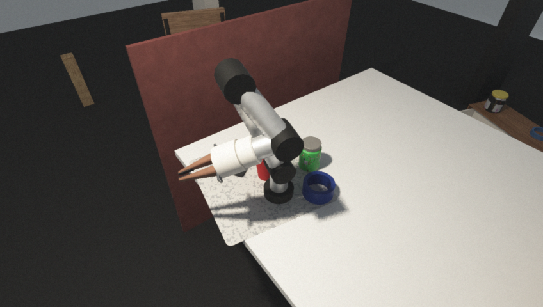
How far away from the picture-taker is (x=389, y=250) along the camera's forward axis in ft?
2.96

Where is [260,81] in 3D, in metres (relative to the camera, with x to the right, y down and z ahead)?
(-0.055, -0.352, 1.570)

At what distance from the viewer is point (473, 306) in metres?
0.79

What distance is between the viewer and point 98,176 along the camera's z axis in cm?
218.4

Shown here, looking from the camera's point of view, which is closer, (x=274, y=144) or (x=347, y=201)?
(x=274, y=144)

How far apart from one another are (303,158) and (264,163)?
0.563 ft

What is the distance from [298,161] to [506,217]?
2.204ft

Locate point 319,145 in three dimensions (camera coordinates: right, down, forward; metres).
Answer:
(0.160, -0.026, 1.064)

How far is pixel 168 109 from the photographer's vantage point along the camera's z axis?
4.413ft

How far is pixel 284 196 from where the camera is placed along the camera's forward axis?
39.39 inches

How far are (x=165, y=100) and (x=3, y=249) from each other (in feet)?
4.49

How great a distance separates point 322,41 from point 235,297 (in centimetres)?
137.6

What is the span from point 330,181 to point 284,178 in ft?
0.57

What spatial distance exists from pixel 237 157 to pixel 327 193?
1.178ft

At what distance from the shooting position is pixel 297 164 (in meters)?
1.16

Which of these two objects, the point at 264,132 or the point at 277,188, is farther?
the point at 277,188

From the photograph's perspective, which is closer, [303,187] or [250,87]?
[250,87]

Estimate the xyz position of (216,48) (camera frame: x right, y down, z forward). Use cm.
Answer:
(-22.8, -43.1, 132.2)

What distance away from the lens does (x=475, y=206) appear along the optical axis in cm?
102.1

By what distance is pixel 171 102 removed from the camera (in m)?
1.33

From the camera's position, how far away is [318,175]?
1.06 meters
